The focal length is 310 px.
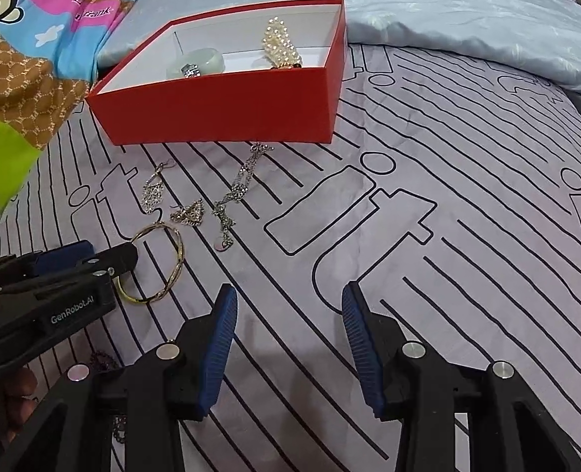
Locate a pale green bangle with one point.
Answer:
[200, 63]

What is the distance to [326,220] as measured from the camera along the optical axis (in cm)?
19.4

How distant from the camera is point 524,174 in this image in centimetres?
18.5

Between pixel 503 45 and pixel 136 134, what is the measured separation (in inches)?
16.63

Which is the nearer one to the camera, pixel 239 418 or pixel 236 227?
pixel 239 418

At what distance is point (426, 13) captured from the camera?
288mm

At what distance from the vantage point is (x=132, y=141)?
269 millimetres

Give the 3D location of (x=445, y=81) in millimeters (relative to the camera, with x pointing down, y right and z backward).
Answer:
(-152, 157, -256)

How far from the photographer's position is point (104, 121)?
248mm

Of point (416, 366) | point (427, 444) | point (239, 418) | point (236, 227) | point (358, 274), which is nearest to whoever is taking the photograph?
point (427, 444)

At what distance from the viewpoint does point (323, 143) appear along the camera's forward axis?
0.752 ft

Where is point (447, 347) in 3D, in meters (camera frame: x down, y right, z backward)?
(0.060, 0.083, -0.143)

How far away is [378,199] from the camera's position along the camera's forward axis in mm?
196

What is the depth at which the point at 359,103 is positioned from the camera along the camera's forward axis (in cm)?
25.1

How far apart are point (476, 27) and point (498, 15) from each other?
0.111 m

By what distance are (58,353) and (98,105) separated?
0.217m

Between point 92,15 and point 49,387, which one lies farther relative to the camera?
point 92,15

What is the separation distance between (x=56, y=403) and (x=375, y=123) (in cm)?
25.9
